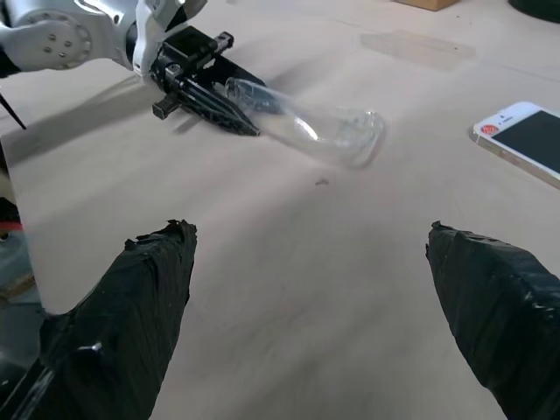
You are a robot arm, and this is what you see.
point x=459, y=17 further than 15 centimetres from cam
Yep.
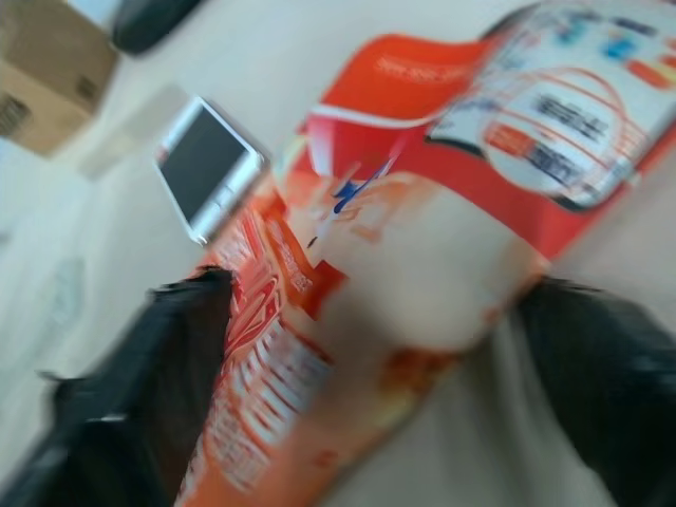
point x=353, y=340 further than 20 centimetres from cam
Nope.
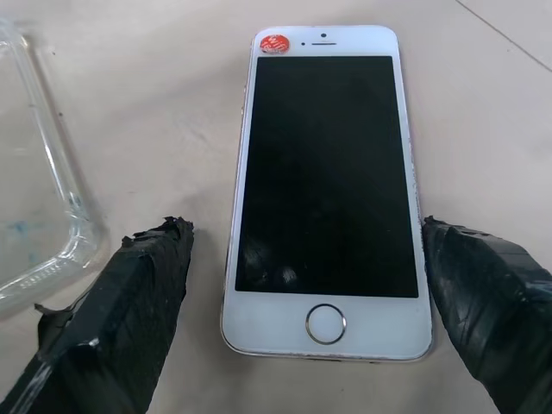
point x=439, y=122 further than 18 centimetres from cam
Nope.
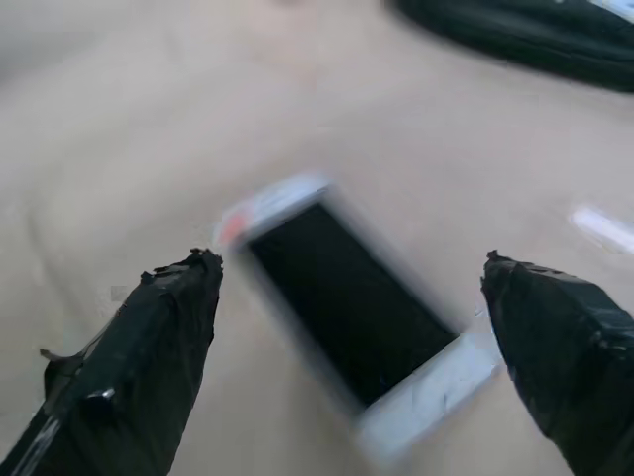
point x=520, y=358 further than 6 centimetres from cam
Yep.
